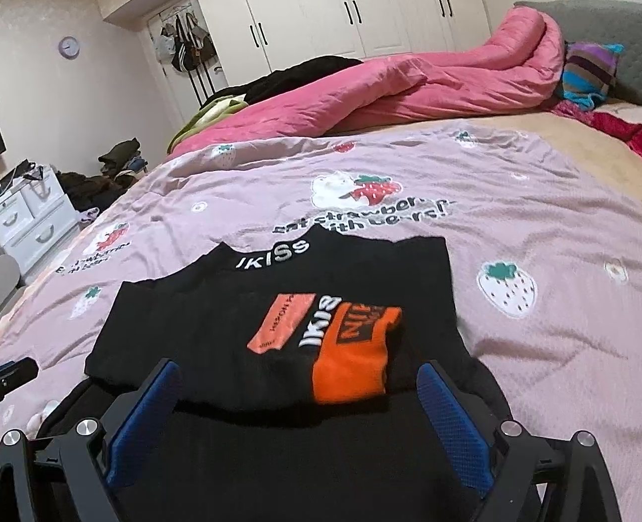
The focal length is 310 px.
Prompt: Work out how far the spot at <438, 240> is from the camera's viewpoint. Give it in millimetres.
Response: Maybe 302 millimetres.

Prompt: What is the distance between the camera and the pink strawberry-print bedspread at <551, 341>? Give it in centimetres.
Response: Looks like 18.4 centimetres.

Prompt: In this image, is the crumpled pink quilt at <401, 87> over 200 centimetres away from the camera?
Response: no

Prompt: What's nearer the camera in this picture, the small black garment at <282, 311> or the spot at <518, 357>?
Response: The spot at <518, 357>, by the look of it.

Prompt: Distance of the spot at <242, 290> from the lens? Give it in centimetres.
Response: It's about 32.0 centimetres away.

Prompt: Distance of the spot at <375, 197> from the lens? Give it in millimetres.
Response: About 440 millimetres from the camera.

